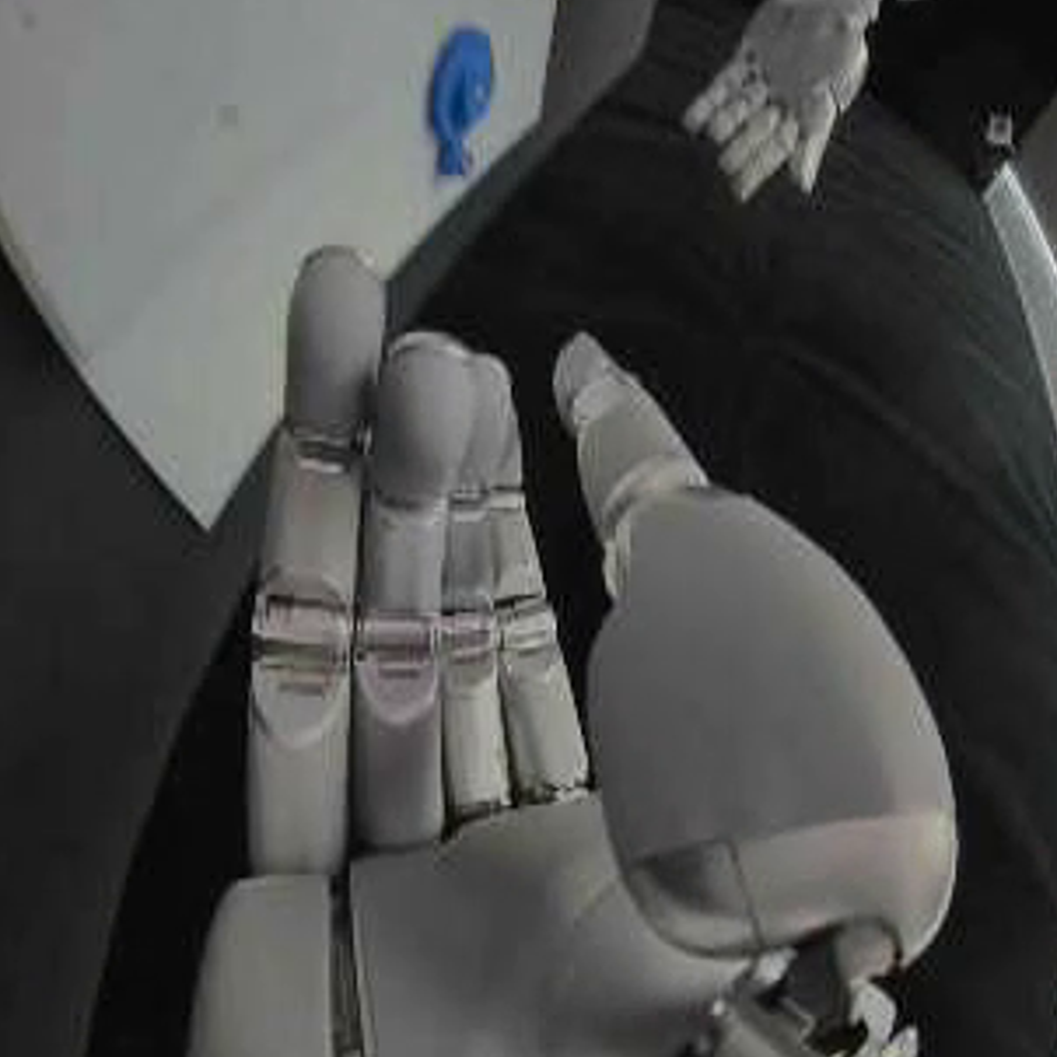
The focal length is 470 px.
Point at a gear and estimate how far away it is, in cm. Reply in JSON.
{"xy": [460, 89], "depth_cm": 23.2}
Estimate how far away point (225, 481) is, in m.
0.204
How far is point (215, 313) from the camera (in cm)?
15.6
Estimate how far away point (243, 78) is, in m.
0.113
